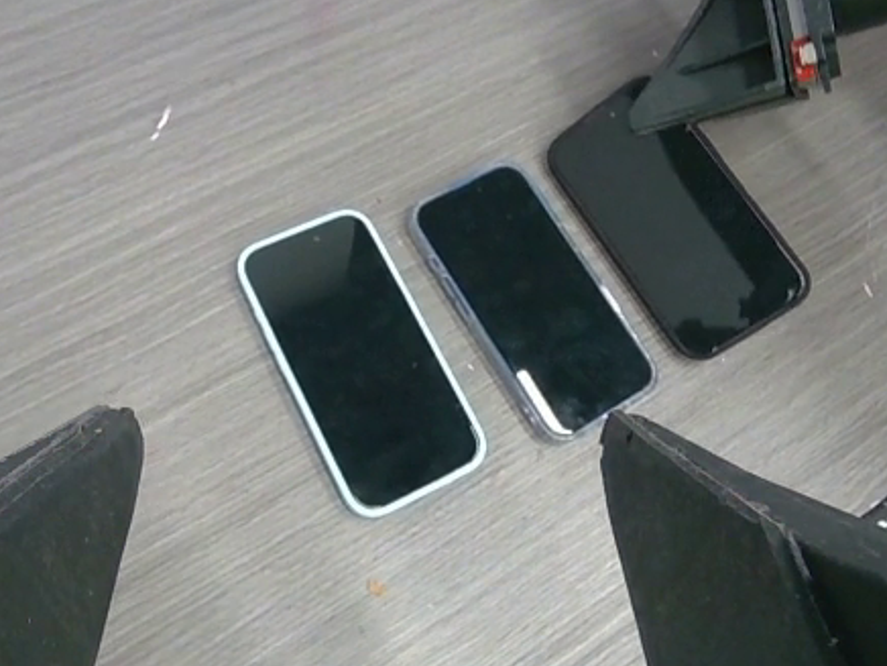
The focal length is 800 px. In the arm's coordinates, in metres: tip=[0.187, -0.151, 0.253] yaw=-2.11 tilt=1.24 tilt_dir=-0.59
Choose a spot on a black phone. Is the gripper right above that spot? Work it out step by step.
Black phone: pixel (715, 273)
Where the gripper would land: (306, 551)
Gap right in the picture ≈ 0.224 m
Gap up in the picture ≈ 0.152 m
Picture right, in the arm's axes = (cos(yaw), sin(yaw)) = (cos(-2.11), sin(-2.11)) = (-0.513, -0.858)
Picture up, in the arm's axes = (-sin(yaw), cos(yaw)) = (0.858, -0.513)
Move = gap right × picture right + gap up × picture up = 0.224 × (-0.513, -0.858) + 0.152 × (0.858, -0.513) = (0.016, -0.270) m
Goal = tip + move = (0.187, -0.151) + (0.016, -0.270) = (0.203, -0.421) m
Length of the move = √(0.016² + (-0.270)²) = 0.270 m
Lined up (within 0.02 m)? 0.270 ≥ 0.02, so no
